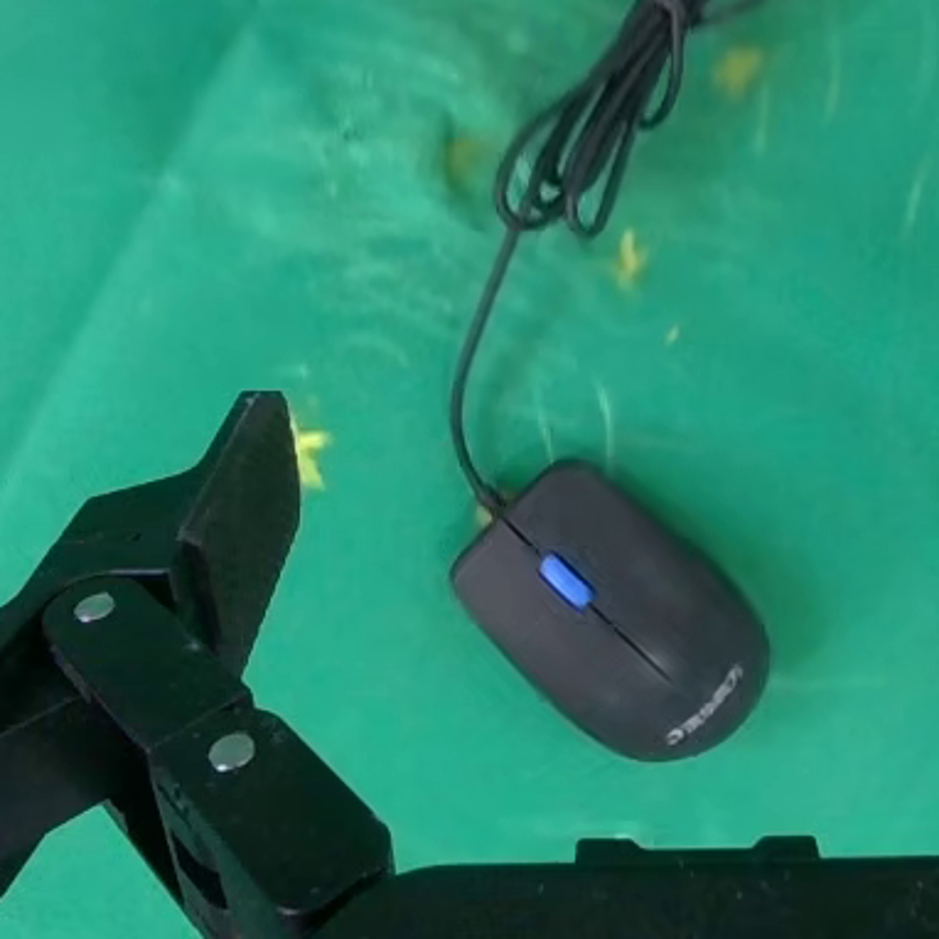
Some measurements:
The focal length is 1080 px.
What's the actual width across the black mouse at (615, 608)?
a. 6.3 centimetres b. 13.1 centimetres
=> a
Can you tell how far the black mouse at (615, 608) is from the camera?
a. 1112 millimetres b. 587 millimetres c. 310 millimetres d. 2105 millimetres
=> c
